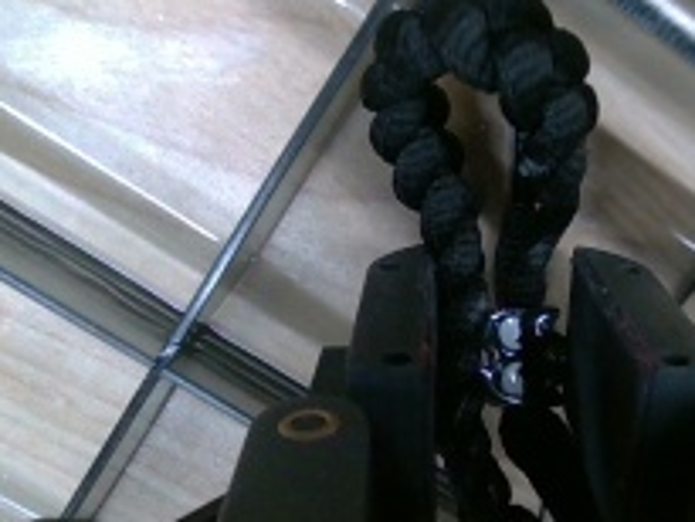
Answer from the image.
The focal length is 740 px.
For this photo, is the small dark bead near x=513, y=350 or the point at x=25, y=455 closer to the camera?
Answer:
the small dark bead near x=513, y=350
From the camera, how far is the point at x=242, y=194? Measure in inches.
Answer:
4.4 in
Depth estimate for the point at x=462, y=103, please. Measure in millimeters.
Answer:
98 mm
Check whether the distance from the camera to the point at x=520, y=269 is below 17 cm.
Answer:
yep
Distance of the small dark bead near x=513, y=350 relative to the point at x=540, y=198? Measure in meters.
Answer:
0.019 m
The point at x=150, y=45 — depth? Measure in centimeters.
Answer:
10.8 cm
